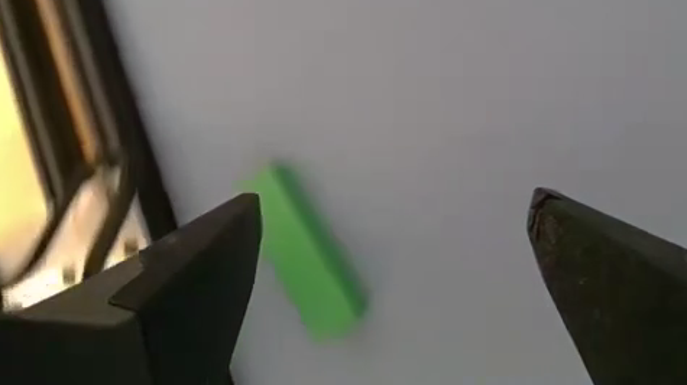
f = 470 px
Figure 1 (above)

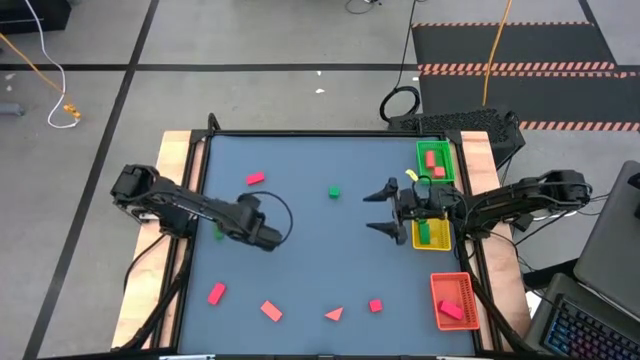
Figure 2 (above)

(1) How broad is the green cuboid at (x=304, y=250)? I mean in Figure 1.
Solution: 2.9 centimeters
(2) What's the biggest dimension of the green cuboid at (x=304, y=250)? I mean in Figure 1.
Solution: 7.7 centimeters
